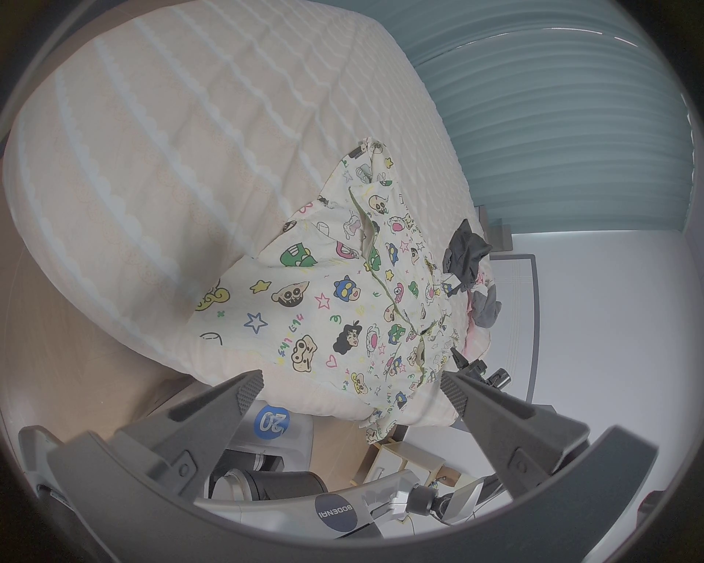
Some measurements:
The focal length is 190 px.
How far is pixel (x=410, y=141) from me, looking through this camera in mm? No need to be exact.
502

How far away does pixel (x=415, y=135) sit from the point where this was shot in mm? No need to be exact.
536

Is the distance from the camera to pixel (x=335, y=121) smaller than the distance from the camera to pixel (x=465, y=237)? Yes or no?
Yes

Of pixel (x=399, y=386) and pixel (x=309, y=391), which lies nearer to the camera?
pixel (x=309, y=391)

